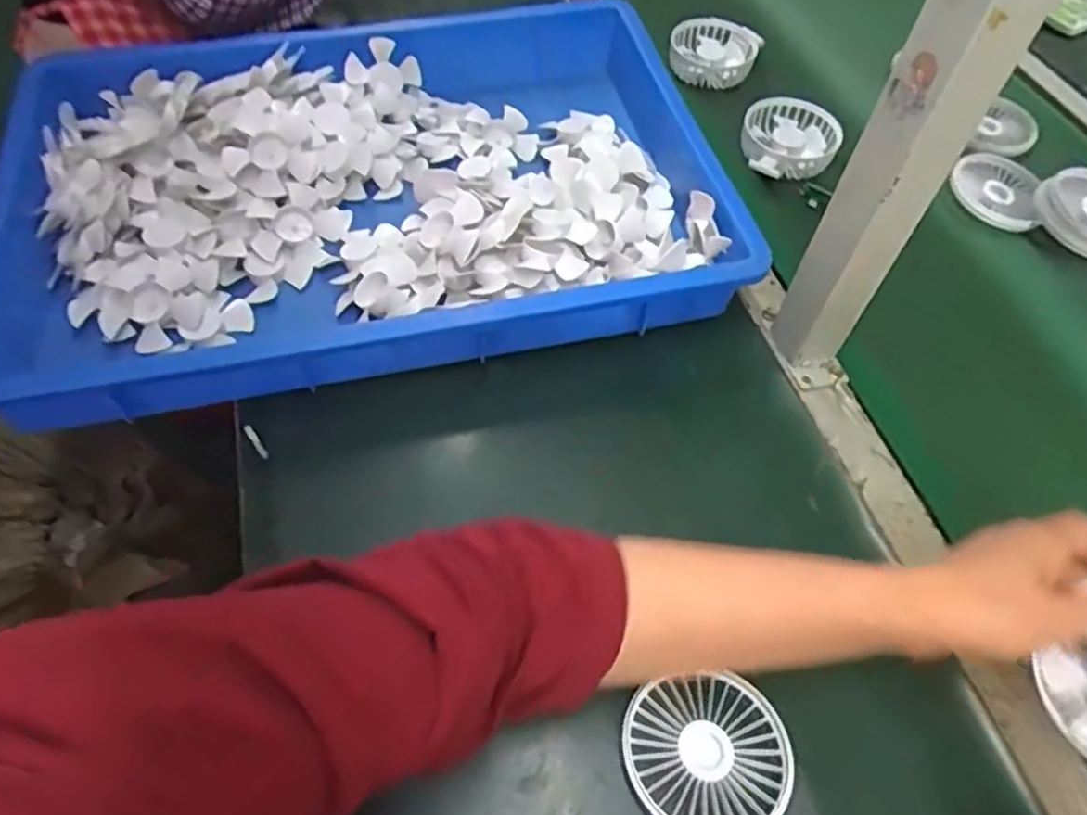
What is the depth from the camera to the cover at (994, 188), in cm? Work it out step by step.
Edges: (948, 183), (1039, 183)
Real size parallel to the image plane ~ 8.5 cm
Apparent size = 1039 - 948 = 91 px
Focal length ~ 720 px
Depth = focal length * real size / apparent size = 720 * 8.5 / 91 = 67.3 cm
